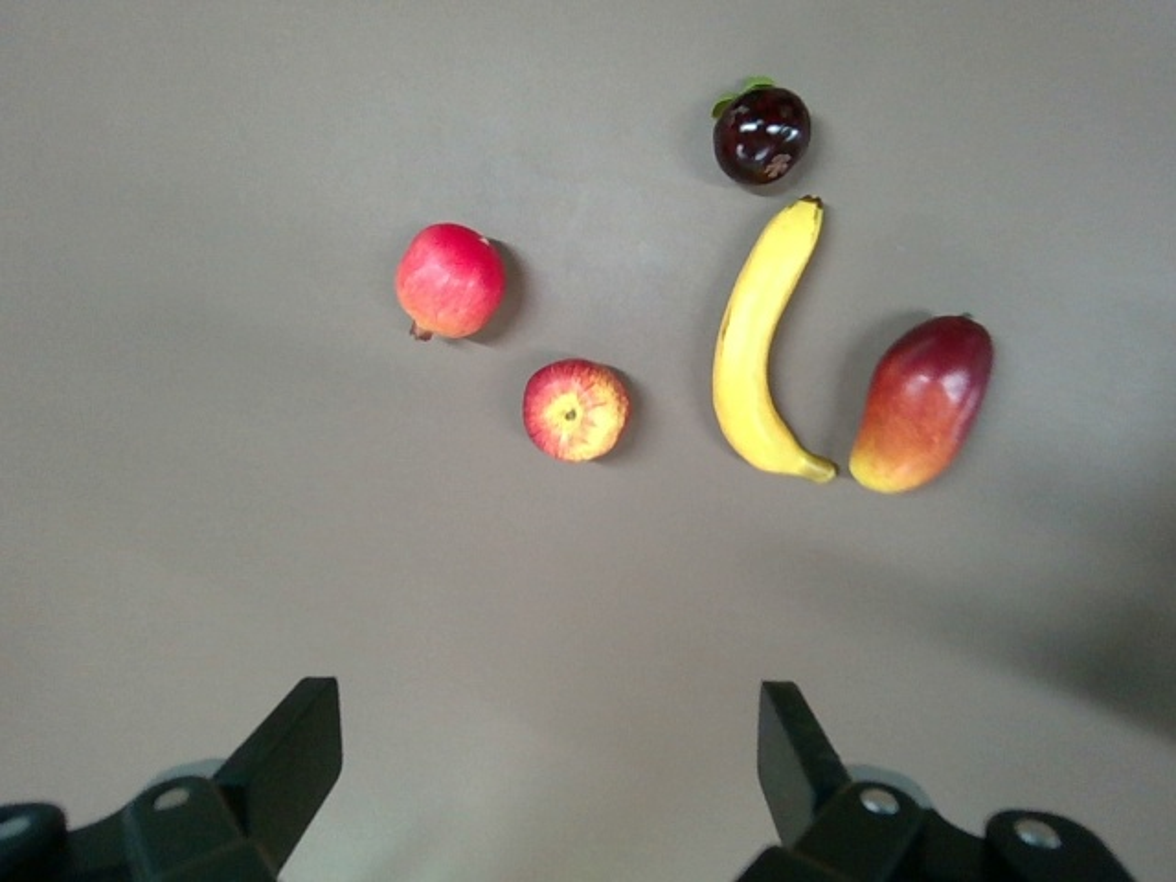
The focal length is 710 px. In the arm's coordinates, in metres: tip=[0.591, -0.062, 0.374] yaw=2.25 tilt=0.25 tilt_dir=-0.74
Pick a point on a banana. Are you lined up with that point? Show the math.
Banana: at (754, 427)
Going straight down, the gripper lands at: (705, 467)
Error right in the picture ≈ 0.036 m
Error up in the picture ≈ 0.035 m
Picture right, in the arm's axes = (cos(yaw), sin(yaw)) = (cos(2.25), sin(2.25)) = (-0.628, 0.778)
Picture up, in the arm's axes = (-sin(yaw), cos(yaw)) = (-0.778, -0.628)
Move = error right × picture right + error up × picture up = 0.036 × (-0.628, 0.778) + 0.035 × (-0.778, -0.628) = (-0.050, 0.006) m
Target = tip + move = (0.591, -0.062) + (-0.050, 0.006) = (0.541, -0.056) m
Distance to move = √((-0.050)² + 0.006²) = 0.050 m
Lined up (within 0.02 m)? 0.050 ≥ 0.02, so no
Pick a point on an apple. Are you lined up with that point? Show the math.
Apple: at (574, 399)
Going straight down, the gripper lands at: (705, 467)
Error right in the picture ≈ -0.083 m
Error up in the picture ≈ 0.054 m
Picture right, in the arm's axes = (cos(yaw), sin(yaw)) = (cos(2.25), sin(2.25)) = (-0.628, 0.778)
Picture up, in the arm's axes = (-sin(yaw), cos(yaw)) = (-0.778, -0.628)
Move = error right × picture right + error up × picture up = -0.083 × (-0.628, 0.778) + 0.054 × (-0.778, -0.628) = (0.010, -0.098) m
Target = tip + move = (0.591, -0.062) + (0.010, -0.098) = (0.601, -0.160) m
Distance to move = √(0.010² + (-0.098)²) = 0.099 m
Lined up (within 0.02 m)? 0.099 ≥ 0.02, so no
